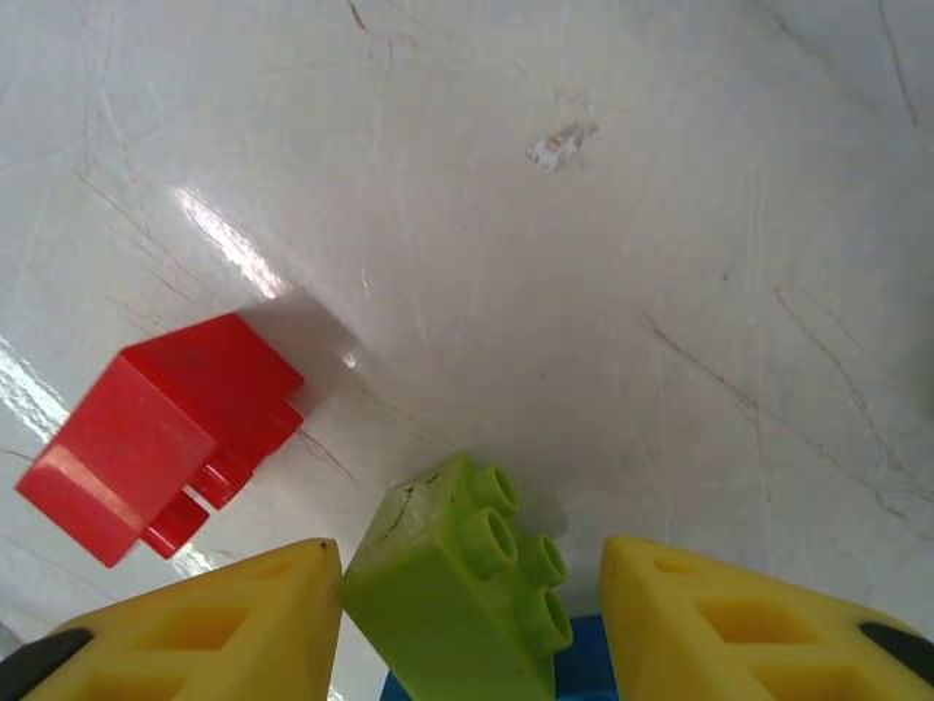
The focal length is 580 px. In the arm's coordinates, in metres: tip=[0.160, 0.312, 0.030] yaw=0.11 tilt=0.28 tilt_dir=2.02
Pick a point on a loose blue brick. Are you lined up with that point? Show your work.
Loose blue brick: pixel (578, 672)
Where the gripper would land: (469, 568)
Gap right in the image ≈ 0.020 m
Gap up in the image ≈ -0.023 m
Image right, in the arm's axes = (cos(yaw), sin(yaw)) = (cos(0.11), sin(0.11)) = (0.994, 0.110)
Image up, in the arm's axes = (-sin(yaw), cos(yaw)) = (-0.110, 0.994)
Move = gap right × image right + gap up × image up = 0.020 × (0.994, 0.110) + (-0.023) × (-0.110, 0.994) = (0.022, -0.021) m
Target = tip + move = (0.160, 0.312) + (0.022, -0.021) = (0.182, 0.291) m
Length of the move = √(0.022² + (-0.021)²) = 0.030 m
Lined up (within 0.02 m)? 0.030 ≥ 0.02, so no
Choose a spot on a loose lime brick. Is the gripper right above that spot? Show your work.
Loose lime brick: pixel (453, 584)
Where the gripper would land: (469, 568)
Gap right in the image ≈ 0.000 m
Gap up in the image ≈ 0.006 m (measured parallel to the ground, though from here the point appears below the landing spot)
Image right, in the arm's axes = (cos(yaw), sin(yaw)) = (cos(0.11), sin(0.11)) = (0.994, 0.110)
Image up, in the arm's axes = (-sin(yaw), cos(yaw)) = (-0.110, 0.994)
Move = gap right × image right + gap up × image up = 0.000 × (0.994, 0.110) + 0.006 × (-0.110, 0.994) = (-0.001, 0.006) m
Target = tip + move = (0.160, 0.312) + (-0.001, 0.006) = (0.159, 0.318) m
Length of the move = √((-0.001)² + 0.006²) = 0.006 m
Lined up (within 0.02 m)? 0.006 < 0.02, so yes
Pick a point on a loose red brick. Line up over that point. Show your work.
Loose red brick: pixel (161, 431)
Where the gripper would land: (469, 568)
Gap right in the image ≈ -0.042 m
Gap up in the image ≈ 0.026 m
Image right, in the arm's axes = (cos(yaw), sin(yaw)) = (cos(0.11), sin(0.11)) = (0.994, 0.110)
Image up, in the arm's axes = (-sin(yaw), cos(yaw)) = (-0.110, 0.994)
Move = gap right × image right + gap up × image up = -0.042 × (0.994, 0.110) + 0.026 × (-0.110, 0.994) = (-0.045, 0.021) m
Target = tip + move = (0.160, 0.312) + (-0.045, 0.021) = (0.115, 0.333) m
Length of the move = √((-0.045)² + 0.021²) = 0.050 m
Lined up already (within 0.02 m)? 0.050 ≥ 0.02, so no
